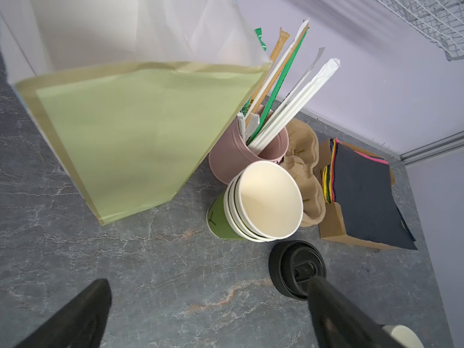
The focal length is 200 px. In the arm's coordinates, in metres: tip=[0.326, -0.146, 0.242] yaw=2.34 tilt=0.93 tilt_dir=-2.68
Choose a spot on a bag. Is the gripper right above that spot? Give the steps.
Bag: pixel (134, 78)
Where the gripper would land: (142, 277)
Gap right in the picture ≈ -0.043 m
Gap up in the picture ≈ 0.074 m
Picture right, in the arm's axes = (cos(yaw), sin(yaw)) = (cos(2.34), sin(2.34)) = (-0.696, 0.718)
Picture up, in the arm's axes = (-sin(yaw), cos(yaw)) = (-0.718, -0.696)
Move = gap right * picture right + gap up * picture up = -0.043 * (-0.696, 0.718) + 0.074 * (-0.718, -0.696) = (-0.023, -0.082) m
New position = tip + move = (0.326, -0.146) + (-0.023, -0.082) = (0.303, -0.228) m
Distance to move = sqrt((-0.023)^2 + (-0.082)^2) = 0.085 m
Lined up (within 0.02 m)? 0.085 >= 0.02, so no
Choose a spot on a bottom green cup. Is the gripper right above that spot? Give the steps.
Bottom green cup: pixel (217, 223)
Where the gripper would land: (142, 277)
Gap right in the picture ≈ 0.096 m
Gap up in the picture ≈ 0.069 m
Picture right, in the arm's axes = (cos(yaw), sin(yaw)) = (cos(2.34), sin(2.34)) = (-0.696, 0.718)
Picture up, in the arm's axes = (-sin(yaw), cos(yaw)) = (-0.718, -0.696)
Move = gap right * picture right + gap up * picture up = 0.096 * (-0.696, 0.718) + 0.069 * (-0.718, -0.696) = (-0.116, 0.021) m
New position = tip + move = (0.326, -0.146) + (-0.116, 0.021) = (0.210, -0.125) m
Distance to move = sqrt((-0.116)^2 + 0.021^2) = 0.118 m
Lined up (within 0.02 m)? 0.118 >= 0.02, so no
